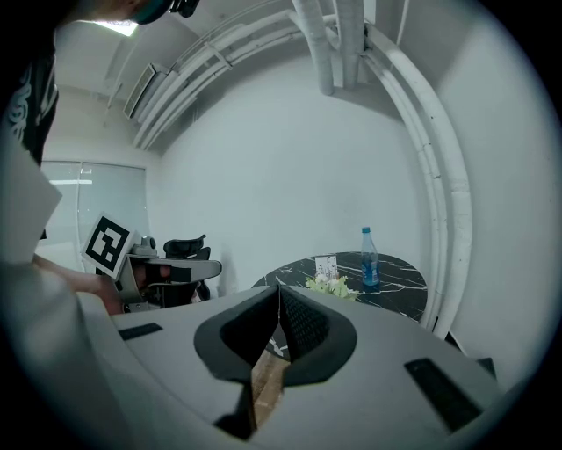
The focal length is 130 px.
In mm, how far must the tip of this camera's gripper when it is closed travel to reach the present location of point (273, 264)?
1059

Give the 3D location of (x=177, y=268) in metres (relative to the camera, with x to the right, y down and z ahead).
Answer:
(-0.128, 0.056, 0.135)

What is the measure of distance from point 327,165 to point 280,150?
0.40 m

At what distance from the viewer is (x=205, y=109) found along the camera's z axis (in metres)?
1.33

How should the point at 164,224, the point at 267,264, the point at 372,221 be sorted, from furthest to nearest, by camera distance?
the point at 164,224
the point at 267,264
the point at 372,221

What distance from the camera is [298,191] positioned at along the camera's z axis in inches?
39.09

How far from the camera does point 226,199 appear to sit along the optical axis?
1261 mm

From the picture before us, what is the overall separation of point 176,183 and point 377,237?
2.45m

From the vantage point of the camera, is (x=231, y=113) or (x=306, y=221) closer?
(x=306, y=221)

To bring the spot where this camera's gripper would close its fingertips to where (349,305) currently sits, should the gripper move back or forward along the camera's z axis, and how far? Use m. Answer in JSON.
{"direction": "back", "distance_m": 0.033}

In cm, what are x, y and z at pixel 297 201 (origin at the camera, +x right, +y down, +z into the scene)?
(12.4, -16.3, 100.3)

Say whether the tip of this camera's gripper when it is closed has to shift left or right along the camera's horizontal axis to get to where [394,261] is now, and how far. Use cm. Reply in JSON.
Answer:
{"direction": "right", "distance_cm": 58.0}

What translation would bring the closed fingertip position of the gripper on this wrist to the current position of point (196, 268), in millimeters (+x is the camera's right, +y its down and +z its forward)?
(-103, 6, 44)

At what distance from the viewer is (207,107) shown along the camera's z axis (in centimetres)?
131.3

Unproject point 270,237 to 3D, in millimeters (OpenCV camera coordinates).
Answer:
(-87, 125, 1111)

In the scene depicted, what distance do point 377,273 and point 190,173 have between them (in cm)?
203.5

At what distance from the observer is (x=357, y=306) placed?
0.07 m

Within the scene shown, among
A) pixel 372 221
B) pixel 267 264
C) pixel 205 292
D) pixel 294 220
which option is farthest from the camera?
pixel 205 292

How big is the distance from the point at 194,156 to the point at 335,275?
196.2cm

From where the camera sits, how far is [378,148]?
738mm

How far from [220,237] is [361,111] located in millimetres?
1716

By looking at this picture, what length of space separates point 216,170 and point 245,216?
628mm

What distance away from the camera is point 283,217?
1.06m

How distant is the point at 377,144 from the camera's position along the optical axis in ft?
2.42

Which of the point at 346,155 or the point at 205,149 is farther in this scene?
the point at 205,149

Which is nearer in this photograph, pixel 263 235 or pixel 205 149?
pixel 263 235

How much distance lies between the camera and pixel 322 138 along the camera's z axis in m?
0.88
